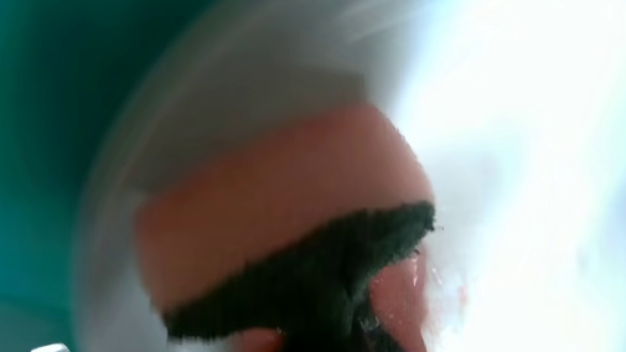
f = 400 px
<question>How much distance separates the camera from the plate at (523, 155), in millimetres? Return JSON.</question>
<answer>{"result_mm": 89}</answer>
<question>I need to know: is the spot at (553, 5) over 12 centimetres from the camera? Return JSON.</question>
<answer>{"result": false}</answer>
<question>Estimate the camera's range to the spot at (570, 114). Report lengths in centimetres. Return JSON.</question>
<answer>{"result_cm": 8.5}</answer>
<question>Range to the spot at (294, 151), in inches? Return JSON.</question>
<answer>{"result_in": 3.3}</answer>
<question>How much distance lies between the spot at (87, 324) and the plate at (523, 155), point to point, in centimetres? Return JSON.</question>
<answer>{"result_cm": 11.5}</answer>
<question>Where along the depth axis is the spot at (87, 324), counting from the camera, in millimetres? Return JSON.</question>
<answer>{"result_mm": 104}</answer>
